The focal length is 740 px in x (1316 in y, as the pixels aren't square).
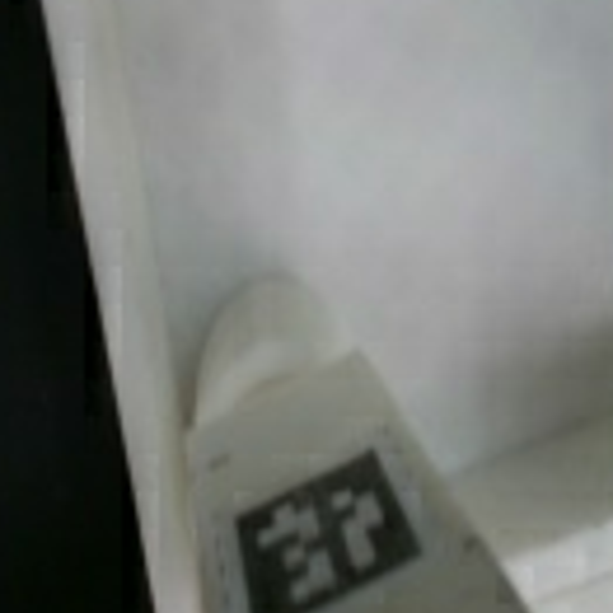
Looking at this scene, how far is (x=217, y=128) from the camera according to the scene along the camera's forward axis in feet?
0.494

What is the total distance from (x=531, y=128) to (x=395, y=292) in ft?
0.112

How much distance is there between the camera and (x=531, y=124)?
0.156 m

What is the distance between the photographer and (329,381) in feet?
0.406

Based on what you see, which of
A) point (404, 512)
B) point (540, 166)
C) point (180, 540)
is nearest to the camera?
point (404, 512)

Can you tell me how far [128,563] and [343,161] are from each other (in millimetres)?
71

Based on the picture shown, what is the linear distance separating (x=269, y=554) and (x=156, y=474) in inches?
1.76

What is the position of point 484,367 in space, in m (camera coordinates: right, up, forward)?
(0.040, -0.008, 0.164)

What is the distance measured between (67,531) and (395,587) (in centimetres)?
10.6

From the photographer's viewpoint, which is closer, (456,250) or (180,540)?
(180,540)

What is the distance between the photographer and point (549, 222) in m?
0.160

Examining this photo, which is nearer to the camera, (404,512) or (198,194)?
(404,512)

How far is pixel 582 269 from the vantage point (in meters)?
0.162

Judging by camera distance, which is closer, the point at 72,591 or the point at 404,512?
the point at 404,512

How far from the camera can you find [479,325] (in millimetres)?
162

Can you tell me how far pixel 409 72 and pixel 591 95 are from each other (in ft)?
0.128

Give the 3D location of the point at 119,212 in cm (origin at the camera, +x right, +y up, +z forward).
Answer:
(-3.1, 0.9, 12.5)

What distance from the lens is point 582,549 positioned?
0.473 ft

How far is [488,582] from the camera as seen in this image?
0.079m

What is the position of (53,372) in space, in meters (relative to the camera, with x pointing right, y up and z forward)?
(-0.055, -0.008, 0.160)

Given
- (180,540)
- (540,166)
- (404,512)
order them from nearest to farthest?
1. (404,512)
2. (180,540)
3. (540,166)

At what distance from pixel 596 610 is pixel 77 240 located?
115mm

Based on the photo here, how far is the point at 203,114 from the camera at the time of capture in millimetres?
150
